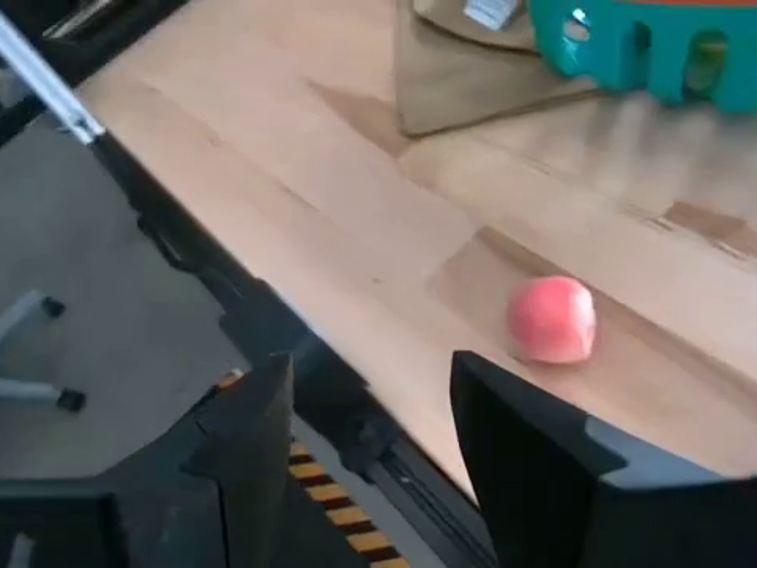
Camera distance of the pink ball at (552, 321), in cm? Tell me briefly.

From the viewpoint of this photo, the pink ball at (552, 321) is 17.8 cm away.

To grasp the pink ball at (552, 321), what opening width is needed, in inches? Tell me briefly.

The estimated width of the pink ball at (552, 321) is 1.2 in.

